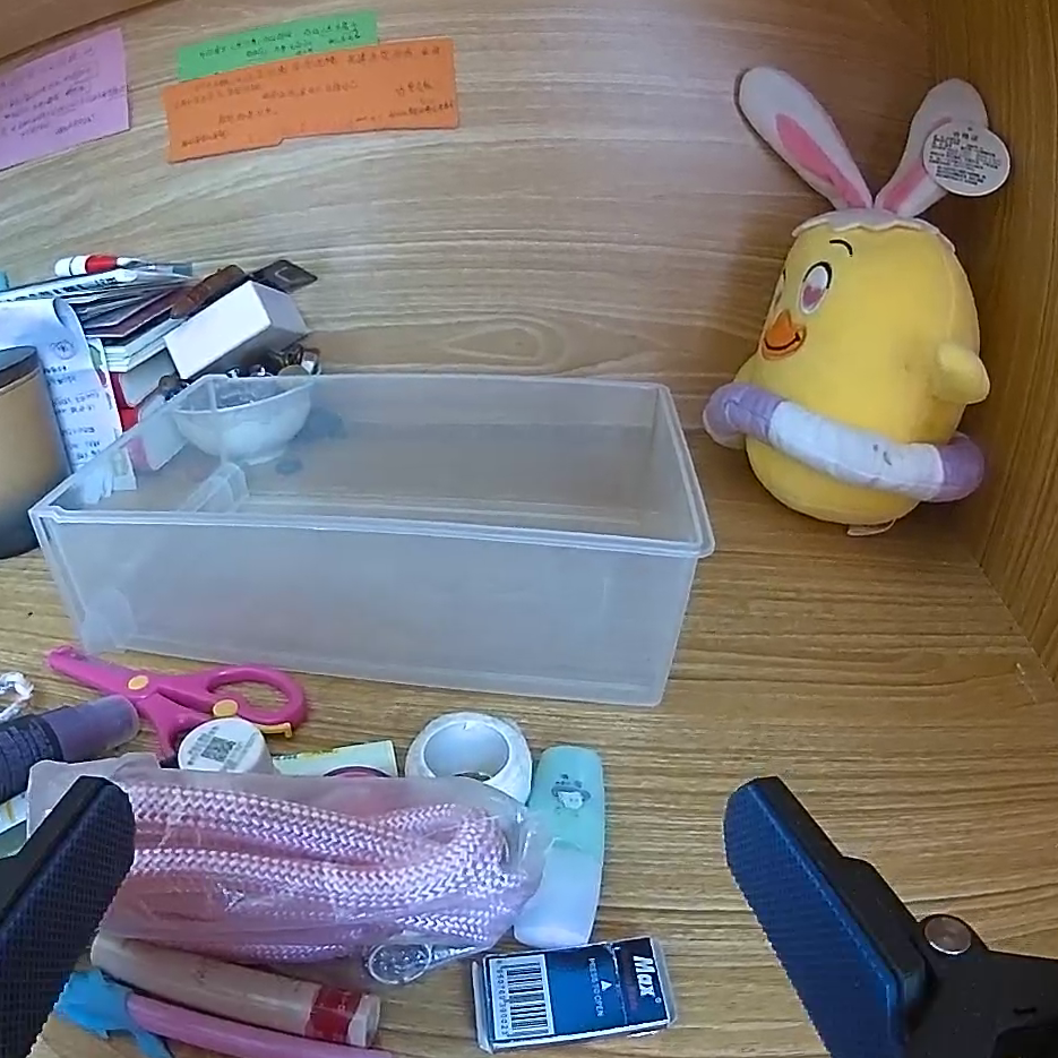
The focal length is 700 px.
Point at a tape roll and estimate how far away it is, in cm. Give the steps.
Position in the image: (463, 746)
Edge pixels: (415, 738), (532, 765)
Apparent size = √((532 - 415)² + (765 - 738)²) = 120 px
Physical size ≈ 3.8 cm
Distance = focal length × physical size / apparent size = 700 × 3.8 / 120 = 22.2 cm
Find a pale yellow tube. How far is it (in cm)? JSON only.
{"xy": [230, 990], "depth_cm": 15.5}
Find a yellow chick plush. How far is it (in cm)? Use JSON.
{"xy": [846, 403], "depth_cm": 28.0}
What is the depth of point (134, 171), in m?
0.421
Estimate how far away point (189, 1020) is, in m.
0.150
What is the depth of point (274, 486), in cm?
41.3
